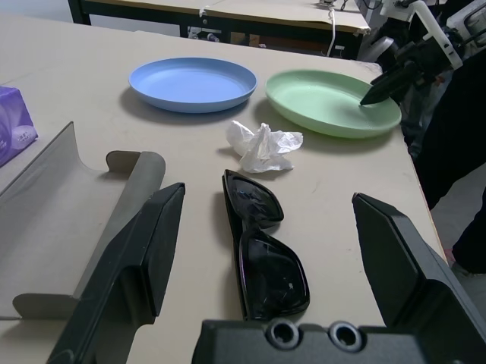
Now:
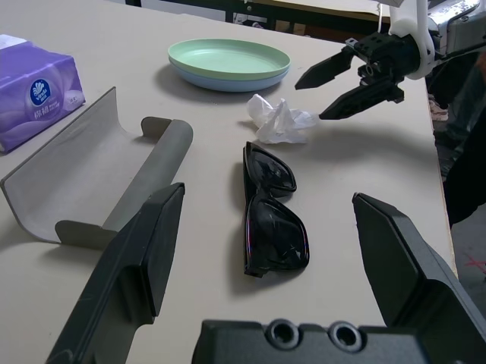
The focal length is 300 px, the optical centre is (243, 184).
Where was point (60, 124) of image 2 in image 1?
[10, 167]
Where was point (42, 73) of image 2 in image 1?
out of view
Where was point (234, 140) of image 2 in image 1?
[210, 167]
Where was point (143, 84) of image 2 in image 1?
[103, 112]
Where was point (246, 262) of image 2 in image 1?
[244, 311]
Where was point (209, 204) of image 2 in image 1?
[193, 244]
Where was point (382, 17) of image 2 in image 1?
[335, 25]
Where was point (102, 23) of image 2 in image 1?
[50, 46]
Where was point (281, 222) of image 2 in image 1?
[274, 257]
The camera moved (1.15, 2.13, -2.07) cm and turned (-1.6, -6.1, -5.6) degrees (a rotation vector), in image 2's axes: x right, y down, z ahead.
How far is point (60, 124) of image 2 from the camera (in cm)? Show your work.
Same point in image 1: (10, 167)
Lens distortion: small
With the camera's turn undone = (10, 167) rotated by (1.6, 6.1, 5.6) degrees = (60, 140)
Parallax in y = 140 - 124 = 16 px
Pixels from centre = 140 - 184 = -44 px
Depth = (focal length · move down - pixels from centre · move ahead) / parallax = (300 · 2.13 - (-44) · (-2.07)) / 16 = (639 - 91.08) / 16 = 547.92 / 16 = 34.2 cm
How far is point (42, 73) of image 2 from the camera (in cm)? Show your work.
Same point in image 1: out of view, so can't triangulate
Depth by eye ≈ 30.6 cm
